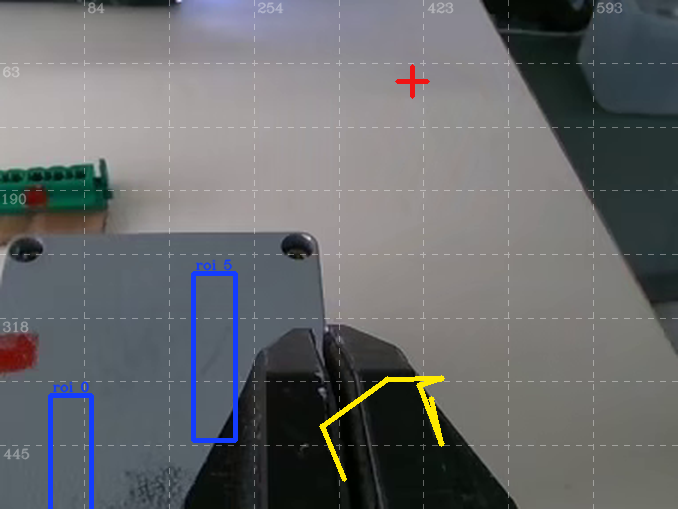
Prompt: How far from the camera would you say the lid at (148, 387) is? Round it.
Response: Roughly 13 cm.

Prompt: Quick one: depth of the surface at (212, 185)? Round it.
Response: Roughly 25 cm.

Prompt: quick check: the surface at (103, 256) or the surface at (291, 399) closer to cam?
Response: The surface at (291, 399).

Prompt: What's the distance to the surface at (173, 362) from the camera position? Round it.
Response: Roughly 14 cm.

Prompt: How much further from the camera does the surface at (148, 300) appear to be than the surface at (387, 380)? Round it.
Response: Roughly 7 cm.

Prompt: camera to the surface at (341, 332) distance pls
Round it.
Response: Roughly 9 cm.

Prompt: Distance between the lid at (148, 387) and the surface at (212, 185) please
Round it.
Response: Roughly 13 cm.

